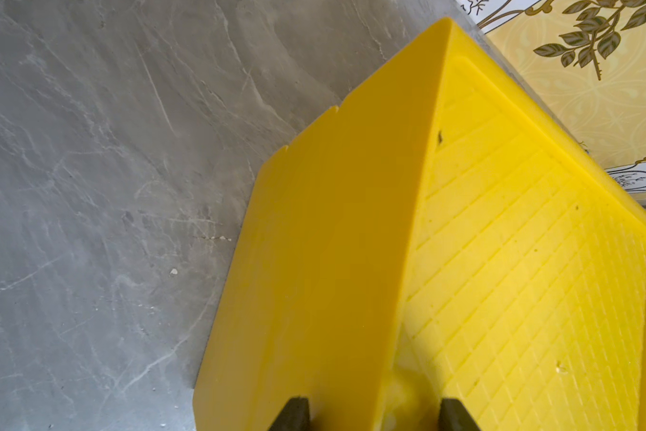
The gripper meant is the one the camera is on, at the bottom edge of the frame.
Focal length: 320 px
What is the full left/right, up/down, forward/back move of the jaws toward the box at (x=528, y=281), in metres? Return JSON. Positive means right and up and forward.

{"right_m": 0.062, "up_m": 0.018, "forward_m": 0.041}

